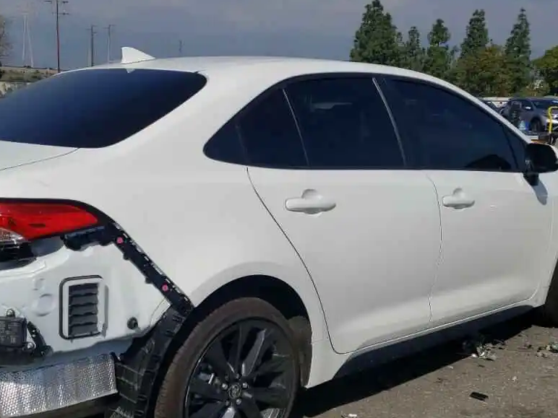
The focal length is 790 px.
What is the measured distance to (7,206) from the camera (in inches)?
101

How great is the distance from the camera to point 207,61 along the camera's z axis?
3.87m

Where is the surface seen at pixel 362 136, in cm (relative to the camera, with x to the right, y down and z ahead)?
(40, -35, 388)

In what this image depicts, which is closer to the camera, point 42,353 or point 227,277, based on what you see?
point 42,353

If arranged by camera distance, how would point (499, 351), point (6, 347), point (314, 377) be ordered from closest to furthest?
point (6, 347), point (314, 377), point (499, 351)

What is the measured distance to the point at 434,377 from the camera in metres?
4.64

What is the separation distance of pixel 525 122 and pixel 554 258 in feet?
94.3

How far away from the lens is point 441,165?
14.1ft

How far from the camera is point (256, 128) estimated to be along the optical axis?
11.2ft

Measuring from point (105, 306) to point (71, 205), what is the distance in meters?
0.37

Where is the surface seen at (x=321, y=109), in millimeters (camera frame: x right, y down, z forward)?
(196, -468, 3769)

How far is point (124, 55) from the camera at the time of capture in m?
4.50

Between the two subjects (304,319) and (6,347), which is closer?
(6,347)

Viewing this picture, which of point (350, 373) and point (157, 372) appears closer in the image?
point (157, 372)

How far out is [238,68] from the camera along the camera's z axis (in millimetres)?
3568

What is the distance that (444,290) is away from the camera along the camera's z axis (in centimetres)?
426

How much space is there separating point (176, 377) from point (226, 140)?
992mm

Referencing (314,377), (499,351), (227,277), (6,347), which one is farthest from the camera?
(499,351)

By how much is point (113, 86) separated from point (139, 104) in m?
0.37

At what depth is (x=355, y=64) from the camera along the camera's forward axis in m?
4.18

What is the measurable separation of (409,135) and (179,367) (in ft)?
6.13

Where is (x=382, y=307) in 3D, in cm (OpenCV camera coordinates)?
(51, 49, 387)

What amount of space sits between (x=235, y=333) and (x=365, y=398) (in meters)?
1.36
